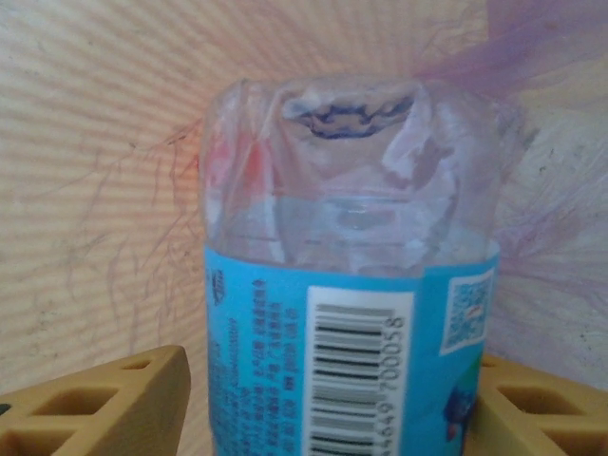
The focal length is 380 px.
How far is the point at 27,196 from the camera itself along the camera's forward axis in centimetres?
9.3

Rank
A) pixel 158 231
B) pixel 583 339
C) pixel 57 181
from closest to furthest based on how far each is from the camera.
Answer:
pixel 57 181 < pixel 158 231 < pixel 583 339

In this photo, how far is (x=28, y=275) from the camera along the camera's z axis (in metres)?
0.096

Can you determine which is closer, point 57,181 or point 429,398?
point 429,398

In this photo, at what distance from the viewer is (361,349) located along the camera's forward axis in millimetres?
55

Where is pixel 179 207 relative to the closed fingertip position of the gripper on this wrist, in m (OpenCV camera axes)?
(-0.048, -0.042, 0.049)

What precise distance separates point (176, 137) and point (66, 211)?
42mm

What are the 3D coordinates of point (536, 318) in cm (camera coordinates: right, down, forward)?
(9.9, 3.9, 15.9)

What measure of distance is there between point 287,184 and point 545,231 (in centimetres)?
13.3

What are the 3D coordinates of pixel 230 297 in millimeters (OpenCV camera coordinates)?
(-12, 12, 62)

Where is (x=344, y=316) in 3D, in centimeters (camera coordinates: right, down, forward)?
(0.6, 1.3, 5.4)

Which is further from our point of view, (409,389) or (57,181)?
(57,181)

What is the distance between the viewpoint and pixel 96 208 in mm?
111

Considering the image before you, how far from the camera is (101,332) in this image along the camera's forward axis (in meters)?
0.117

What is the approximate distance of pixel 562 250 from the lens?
0.496 feet

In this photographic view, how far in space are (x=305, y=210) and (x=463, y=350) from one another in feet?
0.112

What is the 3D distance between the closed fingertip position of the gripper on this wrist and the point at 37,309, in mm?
73

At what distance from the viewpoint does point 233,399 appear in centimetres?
6.5

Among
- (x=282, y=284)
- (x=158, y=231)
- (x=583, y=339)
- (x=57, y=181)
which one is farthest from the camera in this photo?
(x=583, y=339)

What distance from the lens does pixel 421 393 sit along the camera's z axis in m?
0.057

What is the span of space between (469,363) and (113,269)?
4.19 inches

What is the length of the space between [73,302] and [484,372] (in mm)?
109

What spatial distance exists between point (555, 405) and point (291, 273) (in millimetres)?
57

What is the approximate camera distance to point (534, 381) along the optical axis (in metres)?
0.072

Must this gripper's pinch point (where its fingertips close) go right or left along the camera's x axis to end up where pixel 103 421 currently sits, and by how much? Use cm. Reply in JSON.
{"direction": "left", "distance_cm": 3.3}

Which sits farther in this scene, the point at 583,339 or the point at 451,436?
the point at 583,339

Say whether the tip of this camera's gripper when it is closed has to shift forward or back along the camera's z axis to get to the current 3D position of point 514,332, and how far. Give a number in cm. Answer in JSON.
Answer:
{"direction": "forward", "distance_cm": 6.9}
